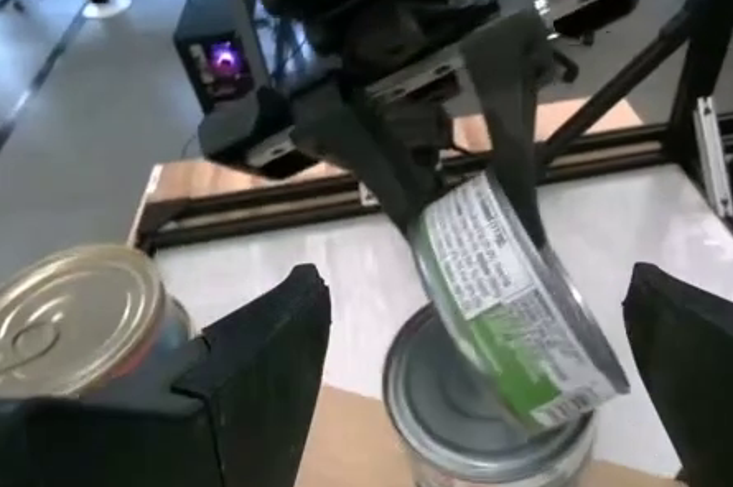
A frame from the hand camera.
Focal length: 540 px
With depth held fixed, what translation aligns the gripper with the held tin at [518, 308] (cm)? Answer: right 1.6, down 2.5
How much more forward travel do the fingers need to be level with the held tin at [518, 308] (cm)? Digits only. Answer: 3.5
